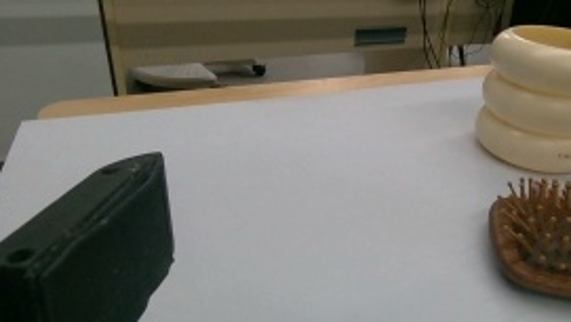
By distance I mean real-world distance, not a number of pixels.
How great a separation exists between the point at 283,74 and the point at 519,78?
1924 mm

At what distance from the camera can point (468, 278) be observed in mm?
244

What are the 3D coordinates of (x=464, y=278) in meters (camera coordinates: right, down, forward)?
(0.099, 0.065, 0.244)

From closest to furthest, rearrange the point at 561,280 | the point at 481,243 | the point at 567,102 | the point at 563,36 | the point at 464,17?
the point at 561,280
the point at 481,243
the point at 567,102
the point at 563,36
the point at 464,17

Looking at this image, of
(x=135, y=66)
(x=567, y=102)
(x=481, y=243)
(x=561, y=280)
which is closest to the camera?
(x=561, y=280)

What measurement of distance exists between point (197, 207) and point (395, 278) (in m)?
0.13

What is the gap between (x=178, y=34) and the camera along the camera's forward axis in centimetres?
143.1

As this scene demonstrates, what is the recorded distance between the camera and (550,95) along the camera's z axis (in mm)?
310

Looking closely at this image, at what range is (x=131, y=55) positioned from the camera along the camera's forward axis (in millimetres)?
1427

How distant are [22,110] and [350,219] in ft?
4.44

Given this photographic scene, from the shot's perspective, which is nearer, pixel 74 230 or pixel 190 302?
pixel 74 230

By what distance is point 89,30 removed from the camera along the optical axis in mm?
1320

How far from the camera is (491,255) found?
10.22 inches

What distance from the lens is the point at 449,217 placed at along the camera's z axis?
29.2 centimetres

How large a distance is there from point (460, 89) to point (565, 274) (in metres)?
0.32

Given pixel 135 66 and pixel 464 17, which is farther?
pixel 464 17

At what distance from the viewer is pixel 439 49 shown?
1725mm

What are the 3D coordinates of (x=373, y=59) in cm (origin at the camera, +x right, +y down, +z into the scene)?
(34.3, -39.1, 172.1)

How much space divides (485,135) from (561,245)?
0.486 feet

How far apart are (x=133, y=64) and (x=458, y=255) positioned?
135.3cm

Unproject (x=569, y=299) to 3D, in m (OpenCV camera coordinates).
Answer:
(0.151, 0.074, 0.229)

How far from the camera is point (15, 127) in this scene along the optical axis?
1.40 m
